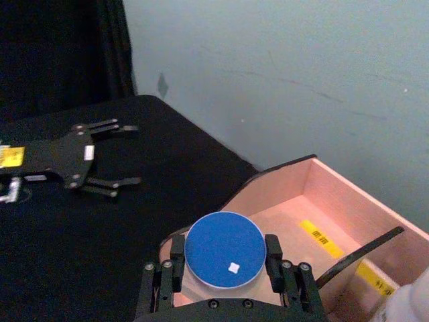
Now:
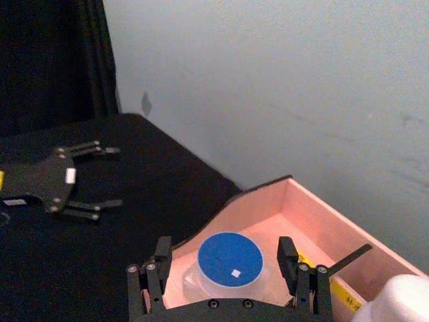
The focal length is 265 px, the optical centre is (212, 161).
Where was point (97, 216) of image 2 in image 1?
[115, 193]
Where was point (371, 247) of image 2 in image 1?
[403, 230]
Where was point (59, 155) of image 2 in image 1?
[78, 132]
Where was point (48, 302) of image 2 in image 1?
[69, 275]
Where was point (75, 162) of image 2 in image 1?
[93, 139]
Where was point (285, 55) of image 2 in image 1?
[312, 27]
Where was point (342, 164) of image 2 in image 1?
[370, 144]
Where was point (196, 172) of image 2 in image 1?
[213, 154]
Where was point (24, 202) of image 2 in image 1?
[45, 178]
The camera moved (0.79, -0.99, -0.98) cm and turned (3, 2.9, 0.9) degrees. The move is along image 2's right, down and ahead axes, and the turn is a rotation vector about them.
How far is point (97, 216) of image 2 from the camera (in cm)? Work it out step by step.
Match in image 1: (115, 193)
Lens distortion: small
With the camera's turn undone = (115, 193) rotated by (-3, -2.9, -0.9) degrees = (99, 210)
Shift in y = 210 - 216 = -6 px, too small to triangulate
Estimated depth ≈ 28.4 cm
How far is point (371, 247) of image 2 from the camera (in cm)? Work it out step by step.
Match in image 1: (403, 230)
Lens distortion: small
With the camera's turn undone = (403, 230) rotated by (-3, -2.9, -0.9) degrees = (387, 240)
Shift in x = 387 - 371 = 16 px
Pixels from centre = 387 - 212 = 175 px
Depth = (focal length * move right - pixels from centre * move ahead) / shift = (265 * 0.79 - 175 * (-0.98)) / 16 = (209.35 - (-171.5)) / 16 = 380.85 / 16 = 23.8 cm
